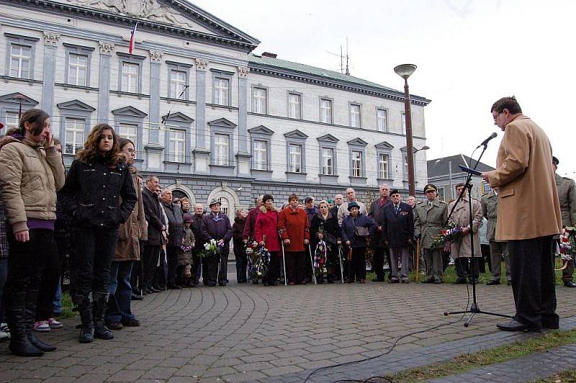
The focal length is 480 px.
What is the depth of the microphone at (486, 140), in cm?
551.2
